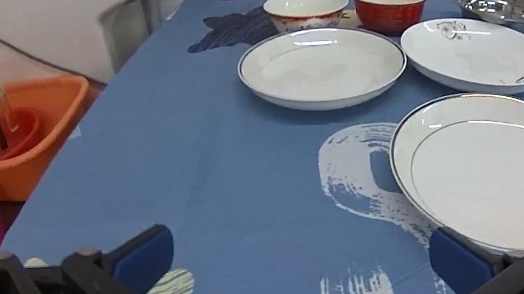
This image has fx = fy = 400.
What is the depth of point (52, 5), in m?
0.60
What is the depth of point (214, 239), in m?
0.27
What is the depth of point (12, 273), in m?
0.07
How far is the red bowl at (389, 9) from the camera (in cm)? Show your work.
Real size ≈ 9.0 cm
Edge pixels: (355, 9), (423, 9)
Size in the image = 423 − 355 = 68 px
Depth = focal length × real size ÷ size in the image = 400 × 9.0 ÷ 68 = 52.9 cm
